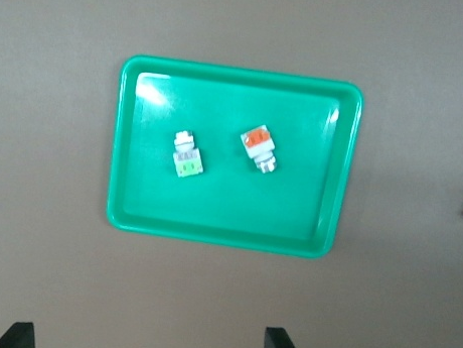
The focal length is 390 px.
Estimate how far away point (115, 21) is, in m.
0.55
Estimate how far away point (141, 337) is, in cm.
64.8
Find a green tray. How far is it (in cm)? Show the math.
Position in the image: (284, 210)
Endpoints: (114, 141), (347, 172)
Size in pixels = √((347 - 114)² + (172 - 141)²) = 235 px
True size ≈ 33.6 cm
Distance = focal length · true size / size in pixels = 390 · 33.6 / 235 = 55.8 cm
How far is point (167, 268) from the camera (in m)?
0.62
